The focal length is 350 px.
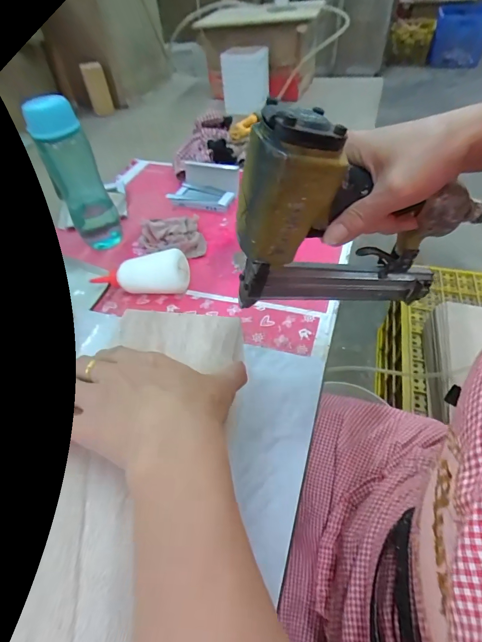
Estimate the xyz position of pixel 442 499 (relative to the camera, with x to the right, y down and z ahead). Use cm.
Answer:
(11.1, 9.8, 19.2)

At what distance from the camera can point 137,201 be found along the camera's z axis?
2.473ft

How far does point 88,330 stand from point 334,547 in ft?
1.348

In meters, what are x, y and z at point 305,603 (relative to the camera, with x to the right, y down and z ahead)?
(0.075, 0.333, 0.412)

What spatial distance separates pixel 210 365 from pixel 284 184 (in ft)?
0.538

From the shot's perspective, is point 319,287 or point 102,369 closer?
point 102,369

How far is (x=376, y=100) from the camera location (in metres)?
1.210

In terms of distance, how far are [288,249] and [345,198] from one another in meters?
0.057

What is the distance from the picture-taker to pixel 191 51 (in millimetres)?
1999

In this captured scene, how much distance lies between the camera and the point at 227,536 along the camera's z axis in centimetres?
15.6

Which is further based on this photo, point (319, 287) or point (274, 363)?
point (274, 363)

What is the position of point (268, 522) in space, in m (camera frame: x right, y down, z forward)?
(0.025, 0.179, 0.310)

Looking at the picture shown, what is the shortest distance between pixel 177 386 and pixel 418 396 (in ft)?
2.437

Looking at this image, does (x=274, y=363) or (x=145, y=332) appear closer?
(x=145, y=332)

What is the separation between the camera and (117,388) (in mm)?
247

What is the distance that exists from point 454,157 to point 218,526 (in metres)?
0.276

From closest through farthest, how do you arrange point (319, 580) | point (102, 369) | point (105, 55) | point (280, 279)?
point (102, 369), point (280, 279), point (319, 580), point (105, 55)

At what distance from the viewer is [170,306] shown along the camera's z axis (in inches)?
20.64

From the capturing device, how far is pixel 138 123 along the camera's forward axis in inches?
47.15

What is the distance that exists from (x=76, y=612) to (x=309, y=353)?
326 millimetres

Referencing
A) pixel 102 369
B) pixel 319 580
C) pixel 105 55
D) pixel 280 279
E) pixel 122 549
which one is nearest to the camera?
pixel 122 549

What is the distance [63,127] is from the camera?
501 mm

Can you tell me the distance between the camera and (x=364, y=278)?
35.2cm
